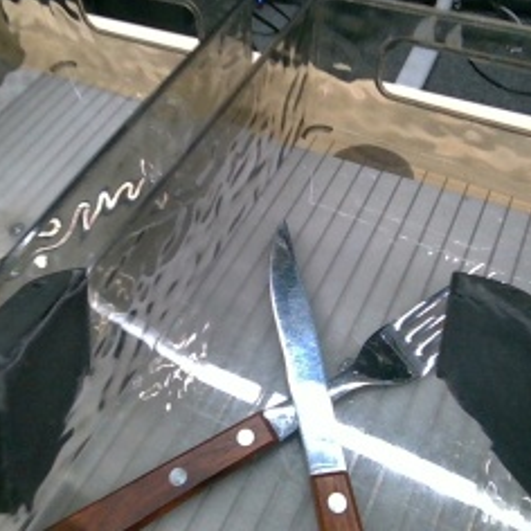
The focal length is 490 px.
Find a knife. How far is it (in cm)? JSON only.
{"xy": [322, 480], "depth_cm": 16.5}
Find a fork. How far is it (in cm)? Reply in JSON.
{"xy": [397, 356], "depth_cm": 19.3}
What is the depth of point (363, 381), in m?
0.189
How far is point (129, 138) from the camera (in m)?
0.178
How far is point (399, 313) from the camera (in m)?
0.207
